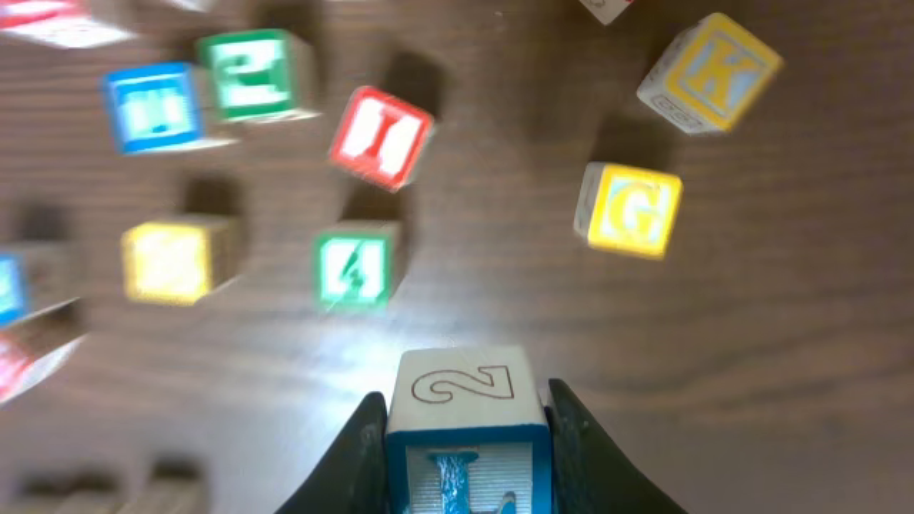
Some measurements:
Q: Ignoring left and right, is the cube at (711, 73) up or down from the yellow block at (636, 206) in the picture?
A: up
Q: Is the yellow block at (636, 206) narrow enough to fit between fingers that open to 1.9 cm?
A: no
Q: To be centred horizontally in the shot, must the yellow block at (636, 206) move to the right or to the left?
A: left
